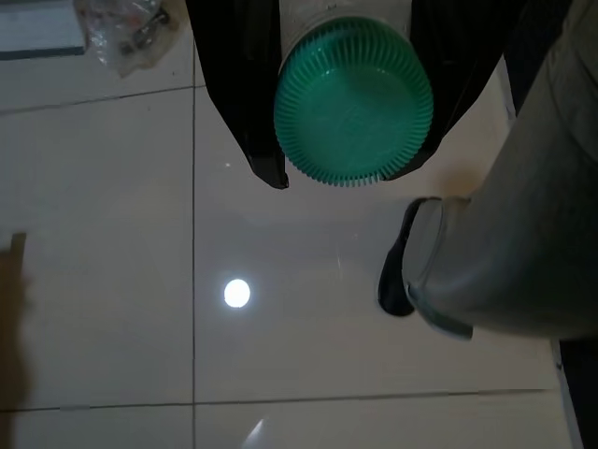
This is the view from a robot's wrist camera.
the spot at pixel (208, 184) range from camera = 59.4 cm
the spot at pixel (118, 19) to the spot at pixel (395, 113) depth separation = 52.2 cm
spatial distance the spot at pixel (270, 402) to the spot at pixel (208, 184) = 34.3 cm
